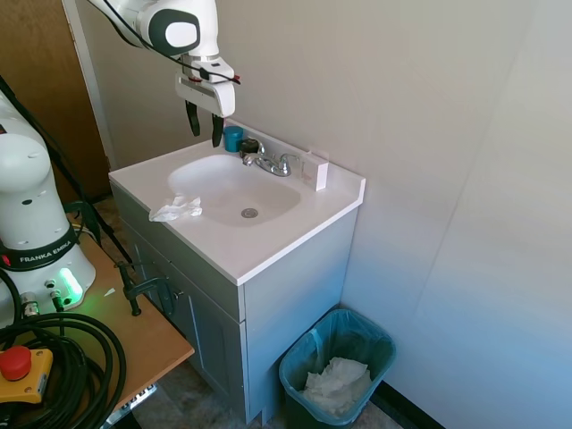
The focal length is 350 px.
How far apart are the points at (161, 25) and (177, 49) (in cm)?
5.1
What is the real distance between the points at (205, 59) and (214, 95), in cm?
7.7
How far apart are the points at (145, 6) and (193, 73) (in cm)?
15.4
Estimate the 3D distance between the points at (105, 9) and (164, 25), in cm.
13.6
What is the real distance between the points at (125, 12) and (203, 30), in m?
0.155
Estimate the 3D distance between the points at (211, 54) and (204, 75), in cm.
5.1
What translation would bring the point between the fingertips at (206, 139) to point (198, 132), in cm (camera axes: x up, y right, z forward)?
2.4, -2.4, 2.1
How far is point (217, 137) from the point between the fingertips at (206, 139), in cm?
5.8
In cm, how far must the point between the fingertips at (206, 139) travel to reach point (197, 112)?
7.4
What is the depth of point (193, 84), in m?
0.851
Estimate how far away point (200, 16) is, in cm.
73.0
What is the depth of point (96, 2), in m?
0.678
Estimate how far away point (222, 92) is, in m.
0.790
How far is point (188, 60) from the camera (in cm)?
78.3
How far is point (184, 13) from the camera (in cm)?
69.2
